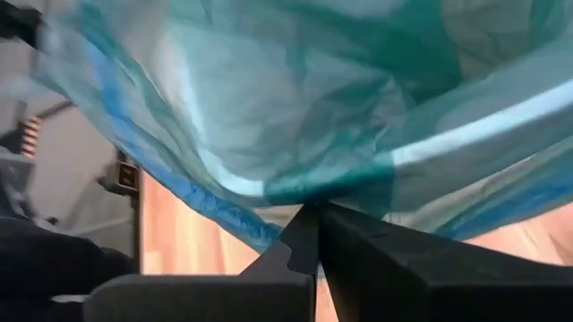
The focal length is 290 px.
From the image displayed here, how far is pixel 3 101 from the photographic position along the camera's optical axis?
238.0cm

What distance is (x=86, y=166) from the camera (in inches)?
67.68

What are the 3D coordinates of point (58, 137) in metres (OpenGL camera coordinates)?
(-1.542, 0.171, -1.928)

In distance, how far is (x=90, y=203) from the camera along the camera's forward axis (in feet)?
5.118

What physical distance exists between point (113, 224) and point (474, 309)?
1.609 m

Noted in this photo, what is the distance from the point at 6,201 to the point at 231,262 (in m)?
1.088

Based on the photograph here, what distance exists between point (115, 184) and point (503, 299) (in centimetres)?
50.6

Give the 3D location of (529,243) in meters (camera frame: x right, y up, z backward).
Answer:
(0.241, -0.081, -0.287)

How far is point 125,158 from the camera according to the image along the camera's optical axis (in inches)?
19.18

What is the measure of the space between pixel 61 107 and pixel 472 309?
2.626 m

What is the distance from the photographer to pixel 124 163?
0.474 metres

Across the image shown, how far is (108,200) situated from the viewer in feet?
5.027

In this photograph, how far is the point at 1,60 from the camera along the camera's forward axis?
2640 millimetres

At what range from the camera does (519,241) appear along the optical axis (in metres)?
0.290

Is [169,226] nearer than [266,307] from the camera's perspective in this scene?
No

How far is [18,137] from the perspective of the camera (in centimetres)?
211.1

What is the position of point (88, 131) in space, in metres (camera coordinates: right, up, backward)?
(-1.277, 0.197, -1.835)

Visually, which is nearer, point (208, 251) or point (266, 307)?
point (266, 307)

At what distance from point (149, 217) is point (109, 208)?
50.06 inches

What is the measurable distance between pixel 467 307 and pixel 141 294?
41 mm
